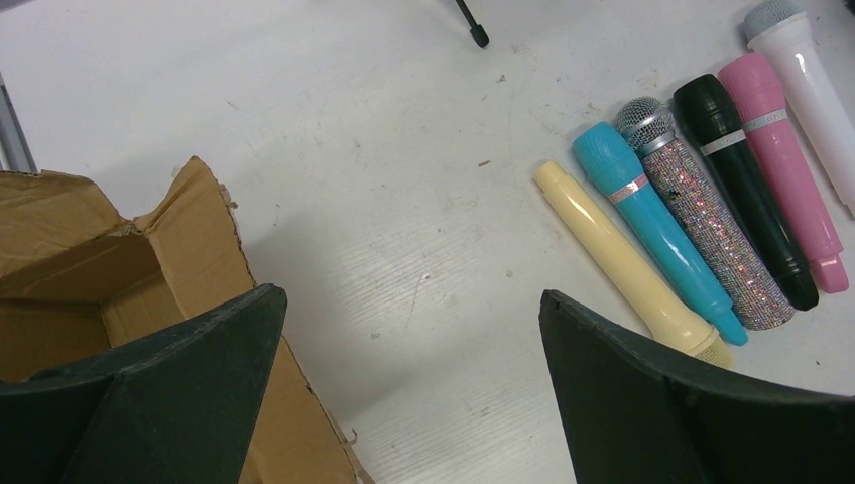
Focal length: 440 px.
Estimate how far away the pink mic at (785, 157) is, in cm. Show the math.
True size ~ 23.3 cm
Edge pixels: (740, 58), (846, 288)
Size in the image = sqrt((846 - 740)**2 + (288 - 58)**2) = 253 px
Depth = focal length * true size / size in the image = 440 * 23.3 / 253 = 40.5 cm
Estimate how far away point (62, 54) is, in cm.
43.6
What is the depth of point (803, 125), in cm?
42.8
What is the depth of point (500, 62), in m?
0.44
